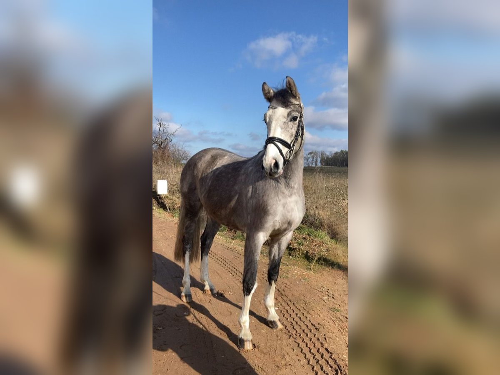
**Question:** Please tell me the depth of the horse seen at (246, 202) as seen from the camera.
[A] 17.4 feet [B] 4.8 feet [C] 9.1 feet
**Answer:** C

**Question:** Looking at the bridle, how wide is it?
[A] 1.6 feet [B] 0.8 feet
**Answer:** B

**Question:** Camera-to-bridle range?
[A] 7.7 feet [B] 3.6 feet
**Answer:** A

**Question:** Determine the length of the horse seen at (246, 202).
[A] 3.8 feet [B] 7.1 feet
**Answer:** B

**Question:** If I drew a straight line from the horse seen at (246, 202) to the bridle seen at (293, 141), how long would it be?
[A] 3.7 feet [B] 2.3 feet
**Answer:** B

